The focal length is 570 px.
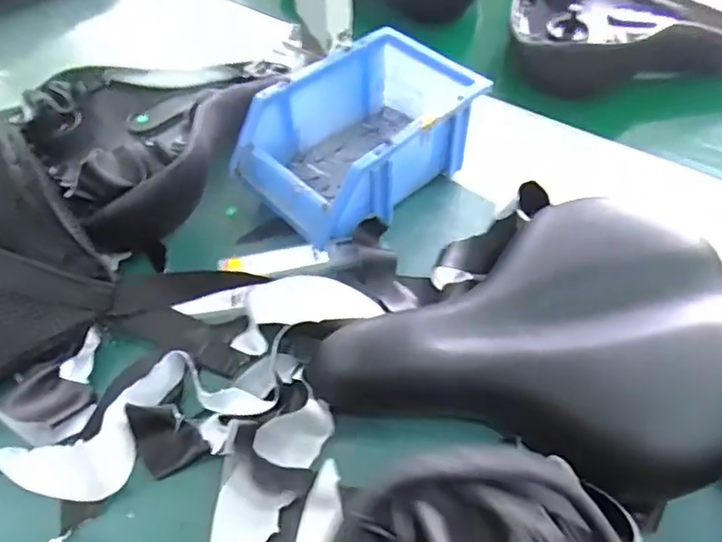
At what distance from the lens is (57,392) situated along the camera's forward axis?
1.149 ft

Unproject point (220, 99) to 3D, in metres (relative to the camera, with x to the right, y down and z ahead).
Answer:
(-0.113, -0.138, 0.462)

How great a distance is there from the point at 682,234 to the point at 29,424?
48.2cm

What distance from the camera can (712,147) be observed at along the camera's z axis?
20.79 inches

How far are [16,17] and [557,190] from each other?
68.6 centimetres

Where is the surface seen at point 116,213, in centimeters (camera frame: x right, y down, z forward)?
(-16.8, -4.0, 39.5)

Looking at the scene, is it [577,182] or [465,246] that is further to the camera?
[577,182]

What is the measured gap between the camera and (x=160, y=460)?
1.118 ft

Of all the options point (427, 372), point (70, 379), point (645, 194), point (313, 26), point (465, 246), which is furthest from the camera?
point (313, 26)

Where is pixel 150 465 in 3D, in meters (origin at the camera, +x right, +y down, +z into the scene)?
(-0.125, 0.116, 0.340)

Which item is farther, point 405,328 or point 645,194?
point 645,194

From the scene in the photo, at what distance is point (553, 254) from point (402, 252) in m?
0.12

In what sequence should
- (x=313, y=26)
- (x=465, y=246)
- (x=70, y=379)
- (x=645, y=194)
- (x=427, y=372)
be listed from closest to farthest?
(x=427, y=372) < (x=70, y=379) < (x=465, y=246) < (x=645, y=194) < (x=313, y=26)

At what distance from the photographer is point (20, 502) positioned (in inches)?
13.04

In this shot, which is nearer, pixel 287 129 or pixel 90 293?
pixel 90 293

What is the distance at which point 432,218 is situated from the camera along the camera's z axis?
0.47 meters

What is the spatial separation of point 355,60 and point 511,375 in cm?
30.7

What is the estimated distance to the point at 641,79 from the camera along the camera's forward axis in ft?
1.87

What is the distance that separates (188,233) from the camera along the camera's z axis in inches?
18.61

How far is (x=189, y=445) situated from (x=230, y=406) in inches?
1.26

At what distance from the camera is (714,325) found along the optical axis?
0.31m

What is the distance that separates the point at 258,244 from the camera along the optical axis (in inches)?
17.49

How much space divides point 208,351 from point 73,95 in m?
0.26
